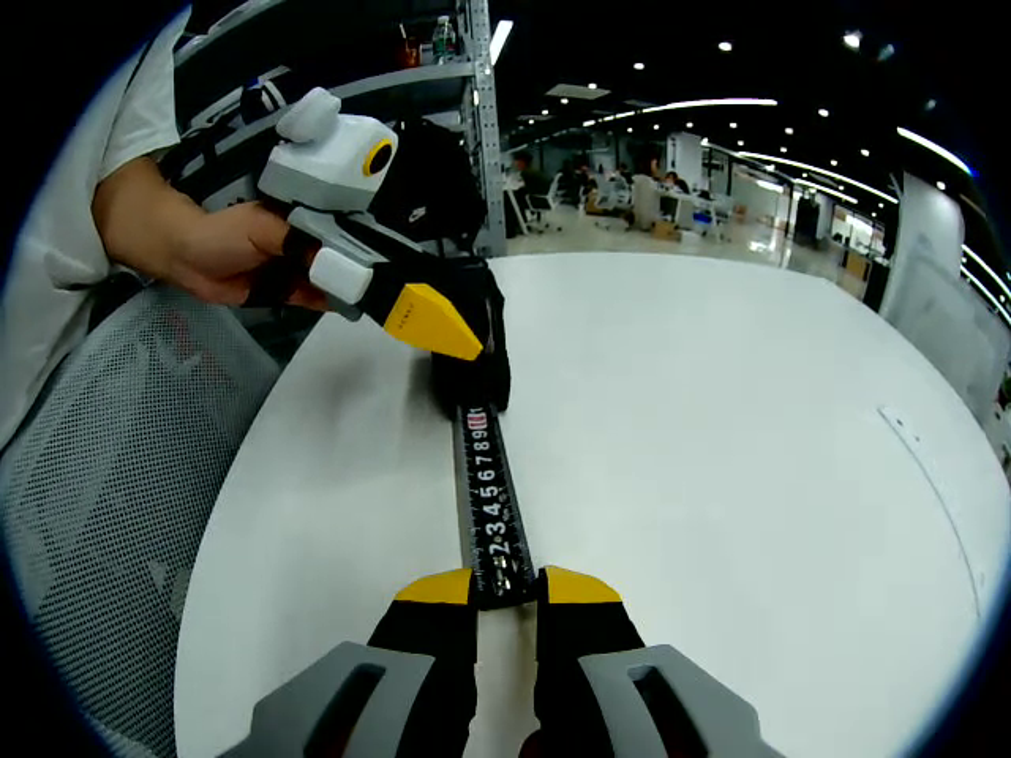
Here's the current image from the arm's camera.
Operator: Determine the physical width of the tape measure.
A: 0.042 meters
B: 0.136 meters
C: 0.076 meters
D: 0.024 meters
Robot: D
